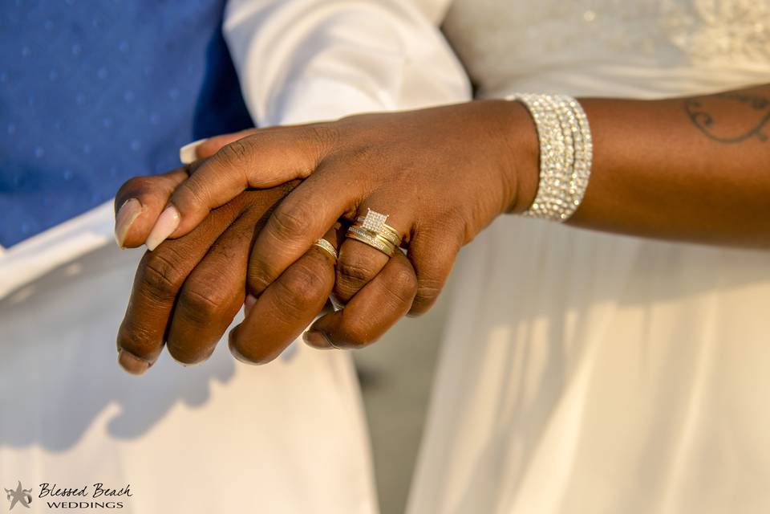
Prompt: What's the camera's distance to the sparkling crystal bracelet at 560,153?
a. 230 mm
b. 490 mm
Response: b

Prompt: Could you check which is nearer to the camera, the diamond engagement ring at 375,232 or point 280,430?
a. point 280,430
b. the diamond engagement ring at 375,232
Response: b

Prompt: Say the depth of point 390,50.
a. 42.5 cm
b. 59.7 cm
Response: b

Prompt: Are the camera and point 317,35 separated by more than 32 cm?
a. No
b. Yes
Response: b

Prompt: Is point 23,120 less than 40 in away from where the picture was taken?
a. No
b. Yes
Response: b

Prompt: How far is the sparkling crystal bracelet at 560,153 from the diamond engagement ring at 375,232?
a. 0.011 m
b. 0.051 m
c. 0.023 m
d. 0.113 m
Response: d

